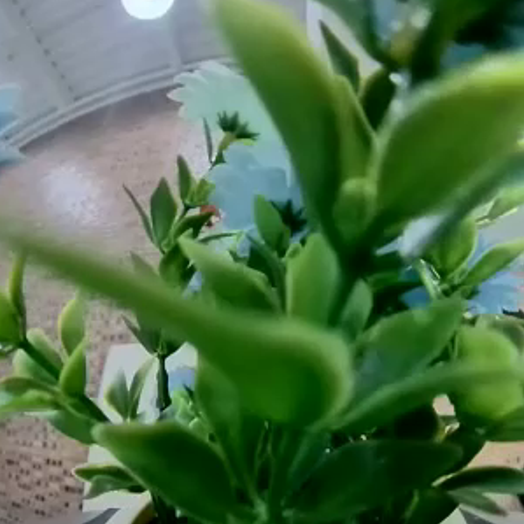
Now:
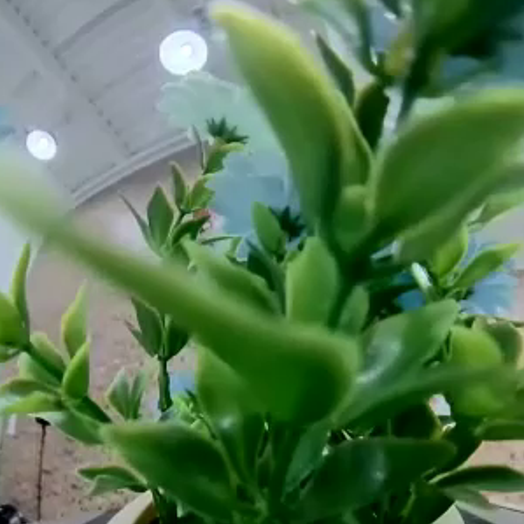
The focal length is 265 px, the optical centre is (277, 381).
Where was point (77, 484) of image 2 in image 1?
[13, 459]
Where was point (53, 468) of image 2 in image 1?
out of view
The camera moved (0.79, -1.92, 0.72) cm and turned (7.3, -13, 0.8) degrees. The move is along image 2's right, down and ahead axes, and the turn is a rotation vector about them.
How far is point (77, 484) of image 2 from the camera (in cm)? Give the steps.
Same point in image 1: (13, 459)
Lens distortion: too large to triangulate
Depth ≈ 193.5 cm
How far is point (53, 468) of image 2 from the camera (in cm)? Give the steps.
Same point in image 1: out of view, so can't triangulate
Depth ≈ 207.1 cm
